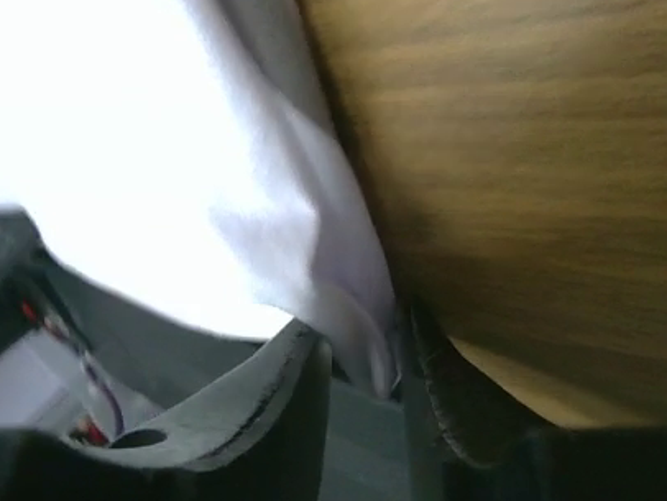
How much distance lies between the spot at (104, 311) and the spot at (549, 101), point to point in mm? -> 316
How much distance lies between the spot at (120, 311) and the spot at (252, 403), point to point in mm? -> 255
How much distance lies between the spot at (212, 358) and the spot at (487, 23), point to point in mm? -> 213
